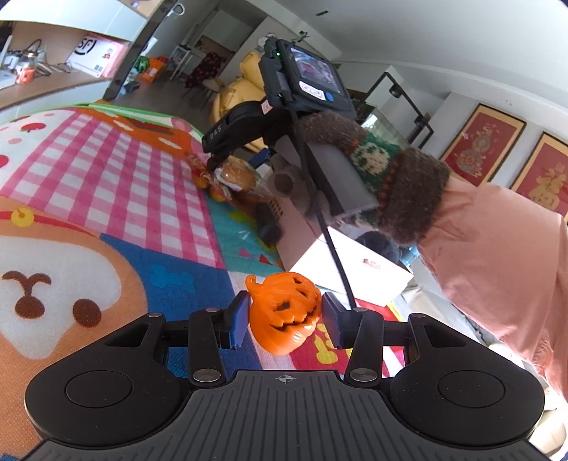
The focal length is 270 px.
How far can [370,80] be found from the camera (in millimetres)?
3409

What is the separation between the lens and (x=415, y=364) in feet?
0.198

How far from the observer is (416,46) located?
2.449 meters

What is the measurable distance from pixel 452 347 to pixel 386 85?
3352 mm

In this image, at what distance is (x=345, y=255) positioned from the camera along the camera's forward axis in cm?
28.1

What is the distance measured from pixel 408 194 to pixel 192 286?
0.559 ft

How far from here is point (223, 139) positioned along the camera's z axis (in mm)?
262

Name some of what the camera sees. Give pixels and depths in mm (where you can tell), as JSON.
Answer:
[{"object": "red snack packet", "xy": [201, 177], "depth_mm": 302}, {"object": "pink sleeve", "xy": [497, 255]}, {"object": "black cylinder", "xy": [268, 222], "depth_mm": 304}, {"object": "black plush", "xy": [378, 241]}, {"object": "pink box", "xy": [351, 270]}, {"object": "wrapped bread bun", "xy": [236, 176], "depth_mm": 311}]

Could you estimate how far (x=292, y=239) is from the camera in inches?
11.36

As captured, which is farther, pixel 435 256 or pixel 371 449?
pixel 435 256

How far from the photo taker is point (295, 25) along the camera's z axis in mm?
4032

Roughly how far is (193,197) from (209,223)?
0.131 feet

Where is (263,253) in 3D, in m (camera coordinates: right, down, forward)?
(-0.022, 0.019, 0.277)

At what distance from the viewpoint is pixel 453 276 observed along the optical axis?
171mm

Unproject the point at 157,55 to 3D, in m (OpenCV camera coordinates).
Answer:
(-1.963, -2.772, 3.076)

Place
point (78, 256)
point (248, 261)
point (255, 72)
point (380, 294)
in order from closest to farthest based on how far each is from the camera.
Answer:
1. point (78, 256)
2. point (248, 261)
3. point (380, 294)
4. point (255, 72)

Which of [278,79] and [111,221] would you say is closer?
[111,221]

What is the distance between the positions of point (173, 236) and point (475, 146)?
9.602 ft
